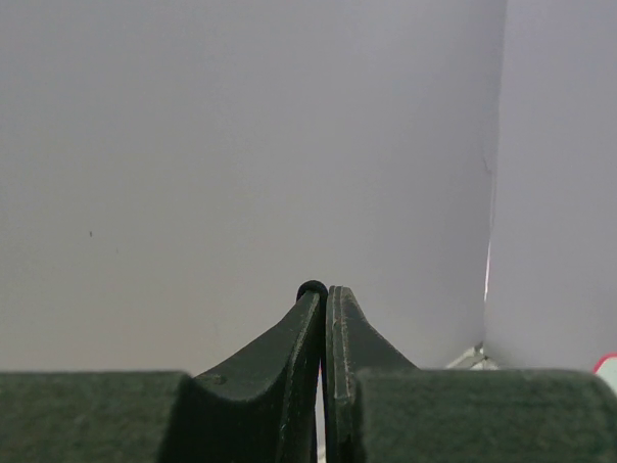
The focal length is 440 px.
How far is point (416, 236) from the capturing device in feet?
2.346

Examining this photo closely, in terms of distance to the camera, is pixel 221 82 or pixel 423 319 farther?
pixel 423 319

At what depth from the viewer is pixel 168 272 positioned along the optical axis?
0.516 meters

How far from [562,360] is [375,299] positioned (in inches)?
14.99

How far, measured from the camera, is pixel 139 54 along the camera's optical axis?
16.96 inches

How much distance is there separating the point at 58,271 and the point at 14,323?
64 millimetres

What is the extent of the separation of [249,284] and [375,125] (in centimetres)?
27.1

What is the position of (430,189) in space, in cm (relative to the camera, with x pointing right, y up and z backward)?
(19.7, 6.7, -69.6)

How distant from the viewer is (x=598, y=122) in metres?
0.591

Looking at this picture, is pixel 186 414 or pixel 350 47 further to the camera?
pixel 350 47

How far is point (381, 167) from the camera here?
629 millimetres

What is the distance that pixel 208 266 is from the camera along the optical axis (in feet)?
1.775

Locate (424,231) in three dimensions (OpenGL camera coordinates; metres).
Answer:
(0.193, 0.000, -0.721)

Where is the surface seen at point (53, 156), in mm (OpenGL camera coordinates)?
(-230, 68, -423)

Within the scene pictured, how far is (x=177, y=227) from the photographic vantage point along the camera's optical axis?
0.504 metres

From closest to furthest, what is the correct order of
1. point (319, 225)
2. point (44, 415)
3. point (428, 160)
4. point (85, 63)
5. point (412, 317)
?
point (44, 415), point (85, 63), point (319, 225), point (428, 160), point (412, 317)

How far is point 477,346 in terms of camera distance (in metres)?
0.931

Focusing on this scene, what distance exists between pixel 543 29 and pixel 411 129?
0.800 ft

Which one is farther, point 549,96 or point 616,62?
point 549,96

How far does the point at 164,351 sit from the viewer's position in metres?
0.548

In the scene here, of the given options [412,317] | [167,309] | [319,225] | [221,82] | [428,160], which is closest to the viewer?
[221,82]

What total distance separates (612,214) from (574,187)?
68mm

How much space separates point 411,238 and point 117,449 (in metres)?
0.703
